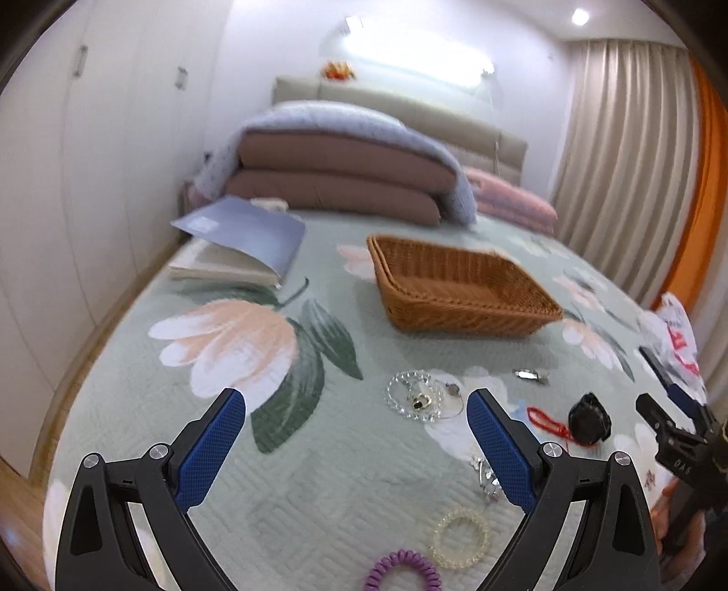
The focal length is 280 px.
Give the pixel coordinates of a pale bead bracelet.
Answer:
(461, 539)

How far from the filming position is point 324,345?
29.2 centimetres

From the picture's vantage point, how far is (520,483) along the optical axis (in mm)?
60

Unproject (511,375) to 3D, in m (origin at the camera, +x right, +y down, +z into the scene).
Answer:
(0.188, 0.079, 0.302)

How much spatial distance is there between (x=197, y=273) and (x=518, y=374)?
0.452 metres

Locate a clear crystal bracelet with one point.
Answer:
(414, 396)

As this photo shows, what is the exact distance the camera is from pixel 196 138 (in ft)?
4.565

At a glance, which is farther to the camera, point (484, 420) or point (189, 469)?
point (484, 420)

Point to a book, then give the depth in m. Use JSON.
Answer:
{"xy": [241, 246], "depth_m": 0.359}

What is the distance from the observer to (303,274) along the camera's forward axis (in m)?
0.412

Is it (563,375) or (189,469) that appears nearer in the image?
(189,469)

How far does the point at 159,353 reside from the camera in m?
0.231

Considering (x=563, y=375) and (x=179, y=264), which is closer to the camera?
(x=563, y=375)

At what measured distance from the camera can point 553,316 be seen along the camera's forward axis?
1.057 feet

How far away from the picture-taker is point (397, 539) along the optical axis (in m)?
0.142

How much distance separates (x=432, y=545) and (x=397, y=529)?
0.095 ft

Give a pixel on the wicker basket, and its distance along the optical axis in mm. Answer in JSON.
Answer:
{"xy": [455, 314], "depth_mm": 309}

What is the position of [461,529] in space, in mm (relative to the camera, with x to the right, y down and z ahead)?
(75, 161, 150)

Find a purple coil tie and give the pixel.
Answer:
[403,571]

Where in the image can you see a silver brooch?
(487, 475)

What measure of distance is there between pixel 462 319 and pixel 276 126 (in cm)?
62.9

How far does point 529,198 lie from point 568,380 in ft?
4.634

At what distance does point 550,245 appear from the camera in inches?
46.43
